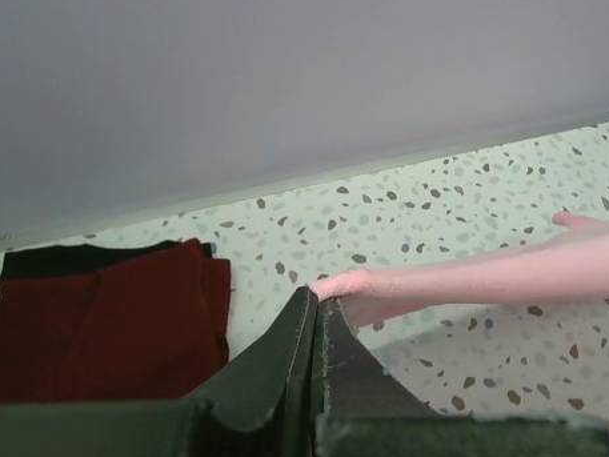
Q1. How much distance separates the camera from the point at 521,57? Tell me briefly.
A1. Somewhere near 76.9 cm.

Q2. Compute the depth of the point at 515,239 in camera coordinates. Tell me briefly.
A2. 76.0 cm from the camera.

Q3. Distance of the point at 600,380 relative to the point at 160,128? Tell me briefly.
A3. Somewhere around 65.5 cm.

Q4. Tell me: the point at 11,223 or the point at 600,380, which is nearer the camera? Tell me briefly.
A4. The point at 600,380, I think.

Q5. What's the distance to the point at 160,128 from the camera position? Answer in a sentence.
A5. I'd estimate 69.7 cm.

